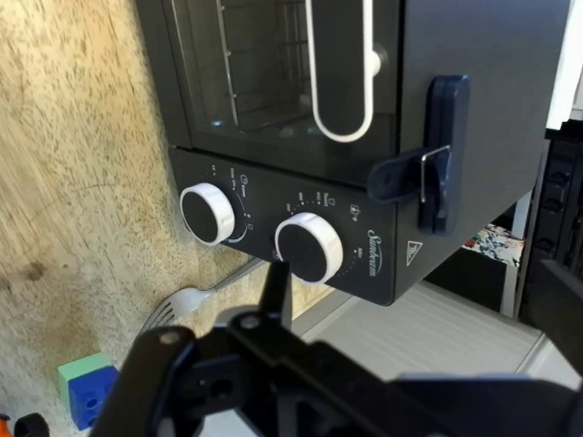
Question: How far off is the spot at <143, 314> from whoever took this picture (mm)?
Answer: approx. 387 mm

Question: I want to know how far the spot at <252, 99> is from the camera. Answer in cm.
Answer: approx. 27.5 cm

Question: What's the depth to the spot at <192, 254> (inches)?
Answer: approx. 15.7 in

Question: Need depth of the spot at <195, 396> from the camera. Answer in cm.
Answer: approx. 11.3 cm

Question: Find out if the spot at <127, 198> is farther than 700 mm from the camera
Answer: no

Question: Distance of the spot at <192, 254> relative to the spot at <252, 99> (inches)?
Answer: approx. 6.8 in

